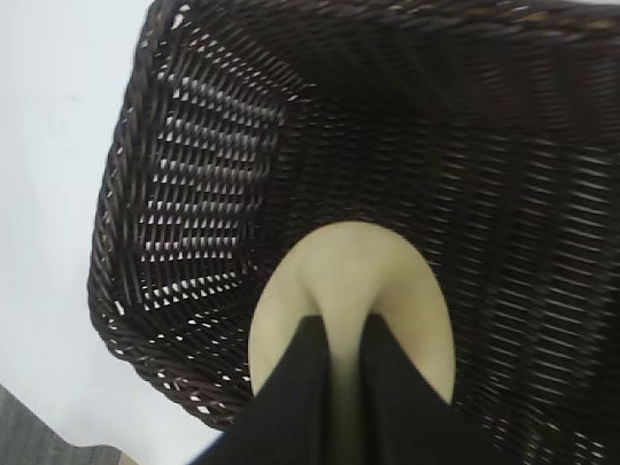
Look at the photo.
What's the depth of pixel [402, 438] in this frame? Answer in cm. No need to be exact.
approx. 8 centimeters
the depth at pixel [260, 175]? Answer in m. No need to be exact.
approx. 0.37 meters
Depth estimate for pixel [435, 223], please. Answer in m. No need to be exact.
approx. 0.31 meters
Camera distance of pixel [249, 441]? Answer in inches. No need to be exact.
approx. 3 inches
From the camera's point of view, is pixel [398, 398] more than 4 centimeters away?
yep
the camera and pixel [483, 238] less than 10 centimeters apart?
nope
